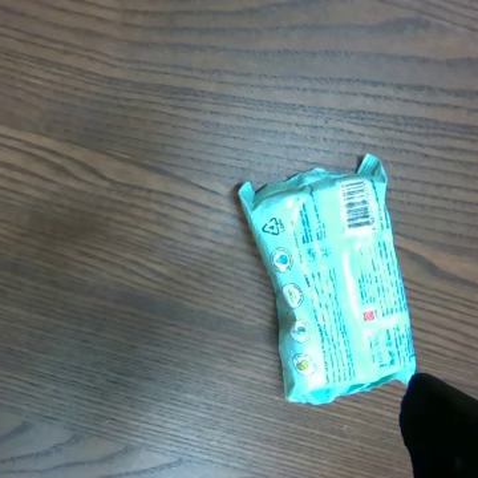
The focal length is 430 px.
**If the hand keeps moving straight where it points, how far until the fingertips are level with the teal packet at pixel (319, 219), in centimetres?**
The teal packet at pixel (319, 219) is 13.4 cm ahead.

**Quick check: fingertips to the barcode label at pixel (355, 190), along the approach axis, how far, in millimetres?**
Estimated 142 mm.

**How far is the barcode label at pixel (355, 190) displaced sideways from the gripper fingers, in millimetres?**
I'd say 85 mm to the right.

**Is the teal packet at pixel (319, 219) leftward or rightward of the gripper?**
I'm going with right.

